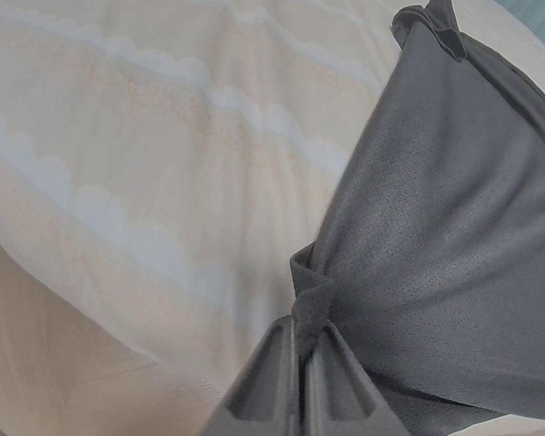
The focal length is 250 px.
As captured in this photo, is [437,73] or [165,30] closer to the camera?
[165,30]

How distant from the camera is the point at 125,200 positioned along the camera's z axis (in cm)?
9.1

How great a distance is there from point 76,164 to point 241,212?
7.3cm

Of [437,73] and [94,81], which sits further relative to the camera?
[437,73]

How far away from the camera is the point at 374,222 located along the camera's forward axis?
4.12 inches

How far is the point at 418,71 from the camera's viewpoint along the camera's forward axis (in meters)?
0.146

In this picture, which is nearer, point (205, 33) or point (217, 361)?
point (217, 361)

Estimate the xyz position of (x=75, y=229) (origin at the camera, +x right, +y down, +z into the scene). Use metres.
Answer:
(-0.077, 0.006, 0.087)

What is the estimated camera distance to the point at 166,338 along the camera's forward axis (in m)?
0.091

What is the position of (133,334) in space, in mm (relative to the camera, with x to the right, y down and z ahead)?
(-57, 48, 94)

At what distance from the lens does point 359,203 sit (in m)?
0.107

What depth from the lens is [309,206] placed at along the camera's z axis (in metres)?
0.102

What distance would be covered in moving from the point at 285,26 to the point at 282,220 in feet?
0.458

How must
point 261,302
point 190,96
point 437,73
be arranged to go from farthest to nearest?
point 437,73 → point 190,96 → point 261,302

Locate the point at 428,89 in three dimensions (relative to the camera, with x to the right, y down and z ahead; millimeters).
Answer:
(107, -88, 141)

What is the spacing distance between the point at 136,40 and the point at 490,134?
25.4 centimetres

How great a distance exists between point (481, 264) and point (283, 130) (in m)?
0.129

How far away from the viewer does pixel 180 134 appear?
102mm

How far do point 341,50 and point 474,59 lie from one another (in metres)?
0.177

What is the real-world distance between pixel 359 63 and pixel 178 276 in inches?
6.44

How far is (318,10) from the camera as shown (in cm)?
16.3

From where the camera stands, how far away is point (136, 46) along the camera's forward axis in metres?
0.115

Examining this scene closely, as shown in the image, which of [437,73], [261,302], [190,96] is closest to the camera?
[261,302]
